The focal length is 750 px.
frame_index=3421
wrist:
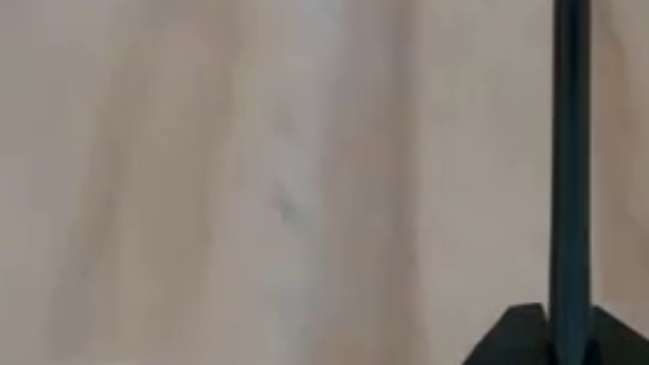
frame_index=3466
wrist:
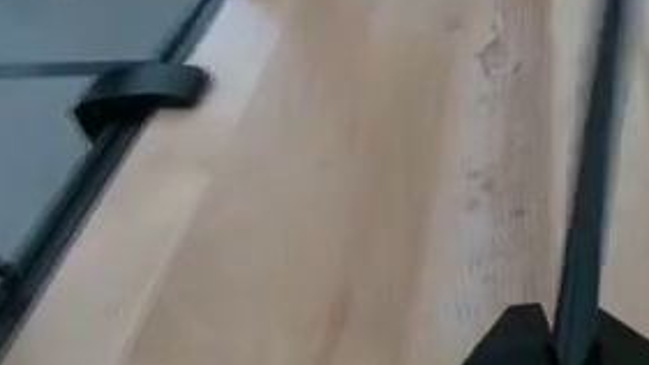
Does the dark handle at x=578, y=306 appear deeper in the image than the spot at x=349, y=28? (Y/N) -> N.
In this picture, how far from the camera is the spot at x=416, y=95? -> In this image, the depth of the spot at x=416, y=95 is roughly 0.335 meters.
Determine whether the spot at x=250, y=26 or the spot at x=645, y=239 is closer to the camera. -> Out of the spot at x=250, y=26 and the spot at x=645, y=239, closest to the camera is the spot at x=645, y=239.
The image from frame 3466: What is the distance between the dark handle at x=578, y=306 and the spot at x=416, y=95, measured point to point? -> Straight-line distance, the dark handle at x=578, y=306 to the spot at x=416, y=95: 0.251 meters.
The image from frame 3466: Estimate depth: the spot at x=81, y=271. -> The distance between the lens and the spot at x=81, y=271 is 0.296 meters.
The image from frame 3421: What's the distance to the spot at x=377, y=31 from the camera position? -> The camera sees the spot at x=377, y=31 at a depth of 0.186 meters.
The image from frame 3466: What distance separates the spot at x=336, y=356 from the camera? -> The spot at x=336, y=356 is at a depth of 0.239 meters.
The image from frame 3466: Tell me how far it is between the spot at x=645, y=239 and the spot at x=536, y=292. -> A straight line from the spot at x=645, y=239 to the spot at x=536, y=292 would be 0.045 meters long.
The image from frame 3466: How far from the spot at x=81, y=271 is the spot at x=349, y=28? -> The estimated distance from the spot at x=81, y=271 to the spot at x=349, y=28 is 0.179 meters.
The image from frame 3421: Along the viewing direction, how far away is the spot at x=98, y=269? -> The spot at x=98, y=269 sits 0.171 meters from the camera.
